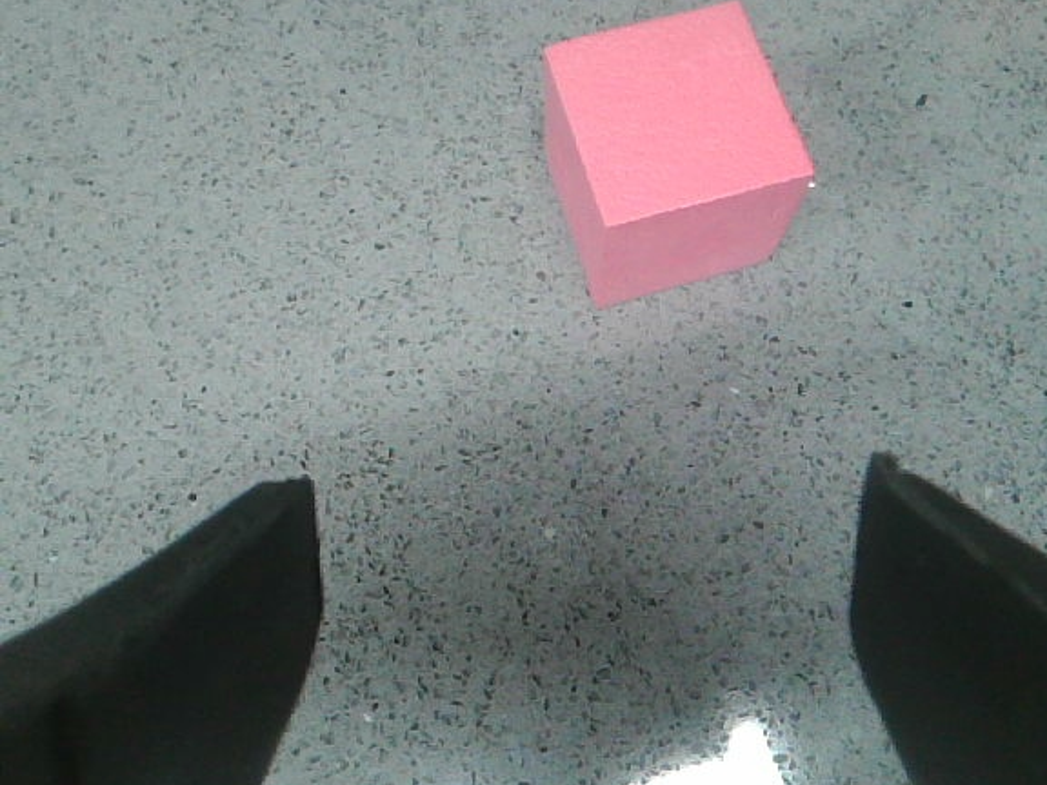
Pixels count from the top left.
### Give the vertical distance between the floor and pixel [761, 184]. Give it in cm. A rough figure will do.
6 cm

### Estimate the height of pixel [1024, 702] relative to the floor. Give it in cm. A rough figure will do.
18 cm

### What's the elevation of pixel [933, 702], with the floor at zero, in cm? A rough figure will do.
17 cm

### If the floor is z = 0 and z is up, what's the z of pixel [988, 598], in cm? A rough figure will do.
18 cm

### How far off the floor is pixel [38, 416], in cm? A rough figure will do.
0 cm

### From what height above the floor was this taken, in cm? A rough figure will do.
27 cm

